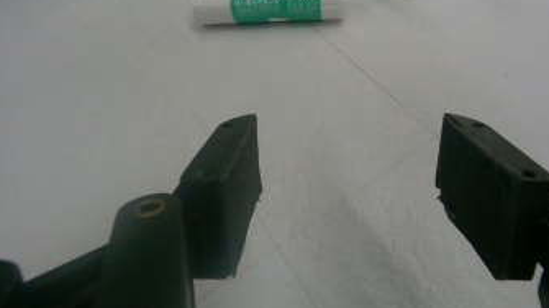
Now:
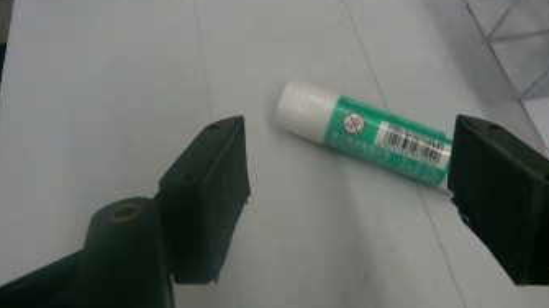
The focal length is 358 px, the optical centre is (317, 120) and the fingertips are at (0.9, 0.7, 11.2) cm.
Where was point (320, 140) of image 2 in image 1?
[232, 20]
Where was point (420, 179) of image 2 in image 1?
[309, 16]
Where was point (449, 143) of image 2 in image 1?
out of view
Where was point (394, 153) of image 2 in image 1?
out of view
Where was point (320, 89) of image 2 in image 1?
out of view
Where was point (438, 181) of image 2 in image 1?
[318, 7]
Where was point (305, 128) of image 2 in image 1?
[217, 14]
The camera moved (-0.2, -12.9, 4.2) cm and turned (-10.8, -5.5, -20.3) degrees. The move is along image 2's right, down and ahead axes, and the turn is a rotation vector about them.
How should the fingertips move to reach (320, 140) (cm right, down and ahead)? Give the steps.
Match in image 1: (232, 20)
Lens distortion: small
Without the rotation = (232, 20) rotated by (10.8, 5.5, 20.3) degrees = (316, -74)
Parallax in y = -74 − 140 = -214 px
Pixels from centre = -74 − 120 = -194 px
Depth = (focal length × move down − pixels from centre × move ahead) / parallax = (358 × (-12.9) − (-194) × 4.2) / (-214) = (-4618.2 − (-814.8)) / (-214) = -3803.4 / (-214) = 17.8 cm
Right of the camera = (x − centre x) × depth / focal length = (320 − 317) × 17.8 / 358 = 0.1 cm
Down from the camera = (y − centre y) × depth / focal length = (140 − 120) × 17.8 / 358 = 1.0 cm
Offset = (right, down, depth) − fingertips = (0.1, 1.0, 17.8) − (0.9, 0.7, 11.2) = (-0.8, 0.3, 6.6) cm
Between the fingers? no
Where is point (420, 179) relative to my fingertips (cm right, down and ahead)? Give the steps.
Match in image 1: (309, 16)
Lens distortion: small
Without the rotation = (309, 16) rotated by (10.8, 5.5, 20.3) degrees = (396, -52)
Parallax in y = -52 − 179 = -231 px
Pixels from centre = -52 − 120 = -172 px
Depth = (focal length × move down − pixels from centre × move ahead) / parallax = (358 × (-12.9) − (-172) × 4.2) / (-231) = (-4618.2 − (-722.4)) / (-231) = -3895.8 / (-231) = 16.9 cm
Right of the camera = (x − centre x) × depth / focal length = (420 − 317) × 16.9 / 358 = 4.9 cm
Down from the camera = (y − centre y) × depth / focal length = (179 − 120) × 16.9 / 358 = 2.8 cm
Offset = (right, down, depth) − fingertips = (4.9, 2.8, 16.9) − (0.9, 0.7, 11.2) = (4.0, 2.1, 5.7) cm
Between the fingers? no
